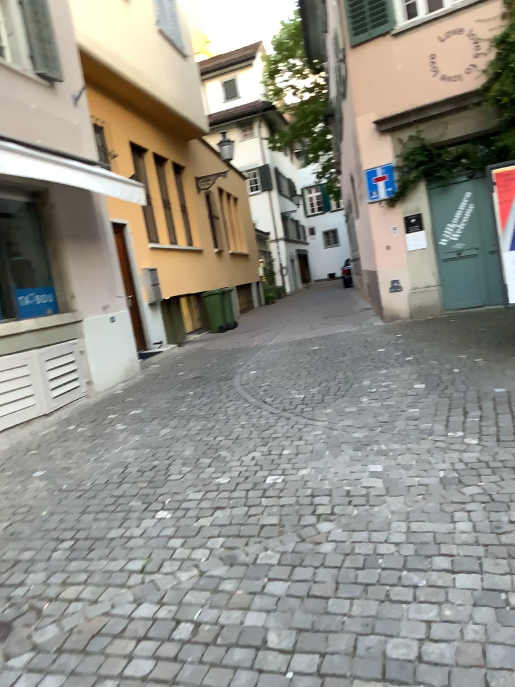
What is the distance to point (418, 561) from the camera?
8.20 feet

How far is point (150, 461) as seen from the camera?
4.27 metres

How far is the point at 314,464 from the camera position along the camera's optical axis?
3.81 meters

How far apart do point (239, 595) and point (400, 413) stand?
2615 mm

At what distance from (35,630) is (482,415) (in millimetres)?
3307

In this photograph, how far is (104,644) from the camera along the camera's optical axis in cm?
220

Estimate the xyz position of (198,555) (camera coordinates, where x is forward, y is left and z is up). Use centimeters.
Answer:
(280, 28, -108)

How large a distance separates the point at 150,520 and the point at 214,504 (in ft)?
1.25

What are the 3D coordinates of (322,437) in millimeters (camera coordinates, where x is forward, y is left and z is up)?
(4371, -505, -781)

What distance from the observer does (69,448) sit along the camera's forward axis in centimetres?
482

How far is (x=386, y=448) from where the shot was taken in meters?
3.94

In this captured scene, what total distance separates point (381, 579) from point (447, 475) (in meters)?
1.14

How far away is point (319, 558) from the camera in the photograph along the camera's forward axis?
8.63 ft

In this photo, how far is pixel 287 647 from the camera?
6.75 feet

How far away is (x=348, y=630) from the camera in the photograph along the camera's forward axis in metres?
2.10

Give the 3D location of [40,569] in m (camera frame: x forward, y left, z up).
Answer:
(2.87, 1.09, -1.18)
